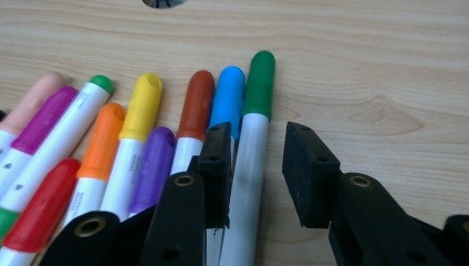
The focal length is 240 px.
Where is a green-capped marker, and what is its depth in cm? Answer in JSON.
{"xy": [251, 144], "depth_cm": 12.1}
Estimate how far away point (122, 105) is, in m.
0.158
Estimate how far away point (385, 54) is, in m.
0.153
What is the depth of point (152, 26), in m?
0.188
